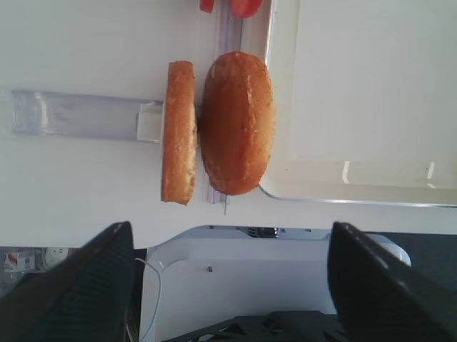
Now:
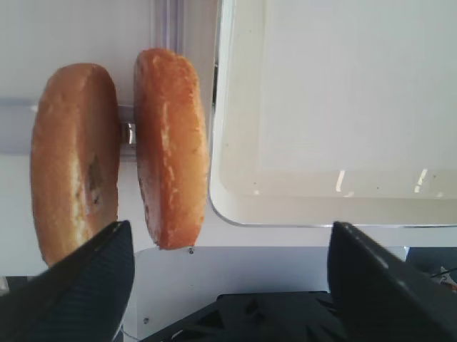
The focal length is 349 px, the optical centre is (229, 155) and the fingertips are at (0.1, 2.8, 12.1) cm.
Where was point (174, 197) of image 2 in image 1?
[254, 136]
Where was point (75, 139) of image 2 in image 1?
[193, 95]
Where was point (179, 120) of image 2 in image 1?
[257, 86]
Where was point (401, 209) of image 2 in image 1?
[400, 193]
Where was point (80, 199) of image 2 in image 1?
[194, 134]
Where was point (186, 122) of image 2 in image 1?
[262, 87]
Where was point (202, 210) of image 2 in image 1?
[270, 149]
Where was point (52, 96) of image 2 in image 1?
[176, 71]
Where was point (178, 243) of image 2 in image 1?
[250, 178]
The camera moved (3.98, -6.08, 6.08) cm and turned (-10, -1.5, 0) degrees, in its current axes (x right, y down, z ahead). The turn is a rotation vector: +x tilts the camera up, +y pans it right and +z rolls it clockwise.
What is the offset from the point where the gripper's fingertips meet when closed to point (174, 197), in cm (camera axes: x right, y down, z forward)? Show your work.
Match in image 1: (254, 136)
Lens distortion: small
Corrected for the turn = (254, 136) rotated by (10, 1.5, 0) degrees = (264, 74)
Disparity in y = 74 - 197 = -123 px
Pixels from centre = 74 - 155 = -81 px
Depth = (focal length · move down - pixels from centre · move ahead) / disparity = (349 · (-6.08) - (-81) · 6.08) / (-123) = (-2121.92 - (-492.48)) / (-123) = -1629.44 / (-123) = 13.2 cm
Right of the camera = (x - centre x) · depth / focal length = (174 - 229) · 13.2 / 349 = -2.1 cm
Down from the camera = (y - centre y) · depth / focal length = (197 - 155) · 13.2 / 349 = 1.6 cm
Offset = (right, down, depth) - fingertips = (-2.1, 1.6, 13.2) - (0.1, 2.8, 12.1) = (-2.2, -1.2, 1.1) cm
Would closing now pinch that exact spot? no
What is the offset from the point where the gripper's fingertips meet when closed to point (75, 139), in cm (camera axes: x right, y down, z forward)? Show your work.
Match in image 1: (193, 95)
Lens distortion: small
Corrected for the turn = (193, 95) rotated by (10, 1.5, 0) degrees = (201, 30)
Disparity in x = 201 - 75 = 126 px
Pixels from centre = 201 - 229 = -28 px
Depth = (focal length · move right - pixels from centre · move ahead) / disparity = (349 · 3.98 - (-28) · 6.08) / 126 = (1389.02 - (-170.24)) / 126 = 1559.26 / 126 = 12.4 cm
Right of the camera = (x - centre x) · depth / focal length = (75 - 229) · 12.4 / 349 = -5.5 cm
Down from the camera = (y - centre y) · depth / focal length = (139 - 155) · 12.4 / 349 = -0.6 cm
Offset = (right, down, depth) - fingertips = (-5.5, -0.6, 12.4) - (0.1, 2.8, 12.1) = (-5.6, -3.4, 0.3) cm
Would closing now pinch that exact spot? no
